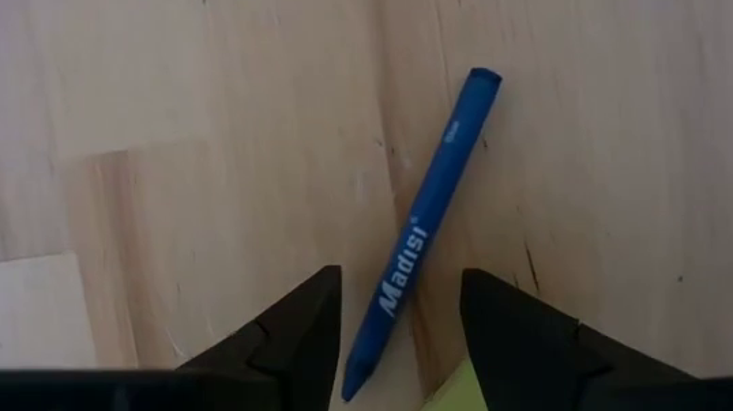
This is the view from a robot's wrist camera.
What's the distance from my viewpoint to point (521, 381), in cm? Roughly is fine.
Roughly 8 cm from the viewpoint.
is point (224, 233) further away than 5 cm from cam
Yes.
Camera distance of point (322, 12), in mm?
112 mm, roughly.
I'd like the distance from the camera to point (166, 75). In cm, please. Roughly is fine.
It's 12 cm away.
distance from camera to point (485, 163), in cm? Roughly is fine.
About 11 cm from the camera.
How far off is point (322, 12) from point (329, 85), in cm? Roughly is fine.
My estimate is 2 cm.
